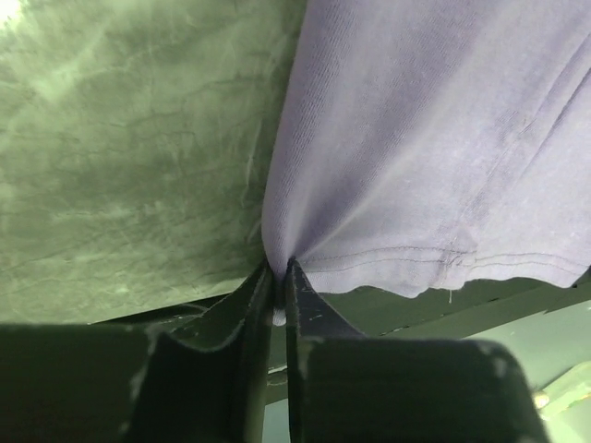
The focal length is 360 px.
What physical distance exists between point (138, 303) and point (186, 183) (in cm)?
5.9

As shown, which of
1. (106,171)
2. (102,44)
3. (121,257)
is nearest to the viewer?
(102,44)

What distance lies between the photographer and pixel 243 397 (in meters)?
0.073

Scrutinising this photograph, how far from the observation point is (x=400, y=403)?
30 millimetres

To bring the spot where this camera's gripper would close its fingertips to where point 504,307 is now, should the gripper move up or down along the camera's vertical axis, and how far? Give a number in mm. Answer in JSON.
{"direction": "down", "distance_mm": 46}

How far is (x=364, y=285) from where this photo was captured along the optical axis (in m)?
0.175

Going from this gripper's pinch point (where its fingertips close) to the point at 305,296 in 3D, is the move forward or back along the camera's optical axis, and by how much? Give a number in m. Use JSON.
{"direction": "back", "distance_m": 0.047}

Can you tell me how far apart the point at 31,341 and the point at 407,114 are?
11.2 cm

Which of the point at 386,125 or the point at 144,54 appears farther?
the point at 386,125

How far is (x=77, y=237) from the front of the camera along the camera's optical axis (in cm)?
11.0

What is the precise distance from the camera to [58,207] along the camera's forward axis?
101 millimetres

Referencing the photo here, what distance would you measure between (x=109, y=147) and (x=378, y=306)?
157 millimetres

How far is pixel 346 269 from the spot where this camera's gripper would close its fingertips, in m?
0.031

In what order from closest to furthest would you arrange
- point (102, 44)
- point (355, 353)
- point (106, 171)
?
point (355, 353) → point (102, 44) → point (106, 171)

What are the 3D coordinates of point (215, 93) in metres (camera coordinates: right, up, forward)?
(-0.021, 0.034, 0.094)

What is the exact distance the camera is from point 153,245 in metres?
0.122

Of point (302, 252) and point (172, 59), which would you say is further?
point (302, 252)

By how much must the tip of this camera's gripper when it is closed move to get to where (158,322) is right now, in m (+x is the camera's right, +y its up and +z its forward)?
(-0.051, -0.024, 0.001)

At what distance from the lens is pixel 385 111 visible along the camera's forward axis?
0.114m

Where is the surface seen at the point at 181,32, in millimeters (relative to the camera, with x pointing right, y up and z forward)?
(-26, 44, 82)

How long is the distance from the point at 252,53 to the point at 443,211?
10.8 centimetres

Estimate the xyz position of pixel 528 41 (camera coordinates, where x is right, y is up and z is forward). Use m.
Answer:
(0.075, 0.058, 0.114)

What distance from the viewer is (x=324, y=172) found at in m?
0.121

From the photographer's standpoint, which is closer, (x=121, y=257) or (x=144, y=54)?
(x=144, y=54)

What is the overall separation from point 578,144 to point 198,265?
167 mm

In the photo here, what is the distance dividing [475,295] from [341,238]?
138 mm

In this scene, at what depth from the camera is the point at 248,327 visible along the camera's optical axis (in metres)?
0.081
